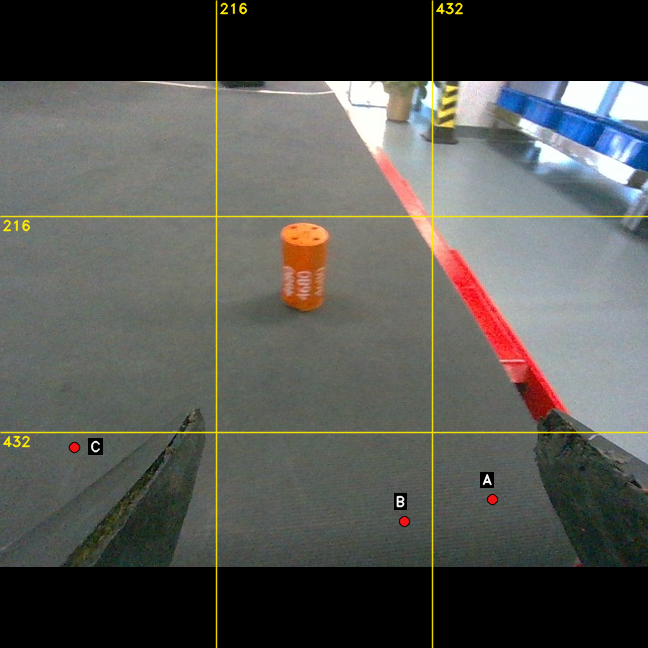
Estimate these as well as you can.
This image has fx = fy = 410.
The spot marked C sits 11.6 in from the camera.
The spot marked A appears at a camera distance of 11.5 in.
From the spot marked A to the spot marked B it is 2.7 in.
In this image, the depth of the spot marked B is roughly 10.9 in.
